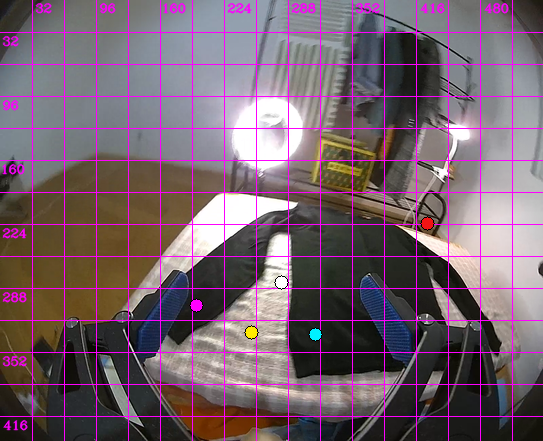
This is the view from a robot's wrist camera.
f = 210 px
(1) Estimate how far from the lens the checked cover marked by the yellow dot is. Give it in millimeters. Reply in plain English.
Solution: Seen from the camera, the checked cover marked by the yellow dot lies at a depth of 288 mm.
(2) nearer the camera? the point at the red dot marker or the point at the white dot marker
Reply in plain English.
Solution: In the comparison between the point at the red dot marker and the point at the white dot marker, the closer to the camera is the point at the white dot marker.
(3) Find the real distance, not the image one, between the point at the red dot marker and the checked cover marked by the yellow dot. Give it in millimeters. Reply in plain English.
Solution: The actual distance between the point at the red dot marker and the checked cover marked by the yellow dot is close to 1697 mm.
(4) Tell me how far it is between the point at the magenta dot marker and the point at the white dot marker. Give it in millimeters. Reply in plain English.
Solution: Taking depth into account, the point at the magenta dot marker and the point at the white dot marker are 168 mm apart.
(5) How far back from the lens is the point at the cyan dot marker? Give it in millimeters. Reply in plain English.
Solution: The point at the cyan dot marker has a depth from the camera of 290 mm.
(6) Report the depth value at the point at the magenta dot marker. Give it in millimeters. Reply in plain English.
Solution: The distance from the camera to the point at the magenta dot marker is 304 mm.
